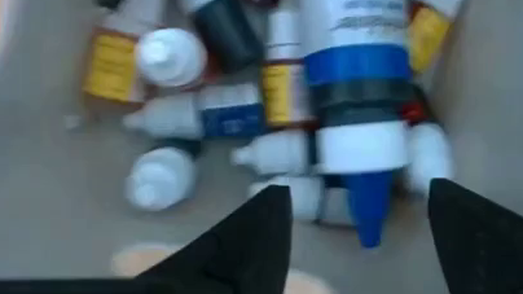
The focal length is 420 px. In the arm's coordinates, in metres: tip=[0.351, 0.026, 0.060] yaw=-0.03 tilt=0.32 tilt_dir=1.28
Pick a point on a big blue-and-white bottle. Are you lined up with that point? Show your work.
Big blue-and-white bottle: at (347, 42)
Spot straight below the gripper: (349, 176)
Error right in the image ≈ -0.001 m
Error up in the image ≈ 0.042 m
Image right, in the arm's axes = (cos(yaw), sin(yaw)) = (cos(-0.03), sin(-0.03)) = (1.000, -0.030)
Image up, in the arm's axes = (-sin(yaw), cos(yaw)) = (0.030, 1.000)
Move = error right * image right + error up * image up = -0.001 * (1.000, -0.030) + 0.042 * (0.030, 1.000) = (0.000, 0.042) m
Goal = tip + move = (0.351, 0.026) + (0.000, 0.042) = (0.351, 0.068) m
Distance to move = sqrt(0.000^2 + 0.042^2) = 0.042 m
Lined up (within 0.02 m)? 0.042 >= 0.02, so no
